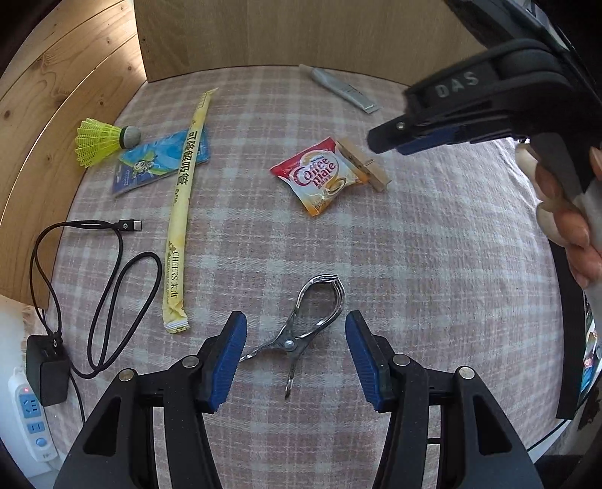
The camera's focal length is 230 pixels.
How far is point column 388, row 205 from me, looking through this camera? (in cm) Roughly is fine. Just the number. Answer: 18
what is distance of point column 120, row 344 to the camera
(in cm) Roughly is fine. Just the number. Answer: 13
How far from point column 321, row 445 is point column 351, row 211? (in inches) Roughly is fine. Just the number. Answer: 7
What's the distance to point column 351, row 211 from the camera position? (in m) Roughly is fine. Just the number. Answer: 0.18
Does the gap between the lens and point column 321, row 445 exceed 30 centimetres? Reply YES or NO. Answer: NO
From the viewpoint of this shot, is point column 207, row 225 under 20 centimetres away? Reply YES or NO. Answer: YES
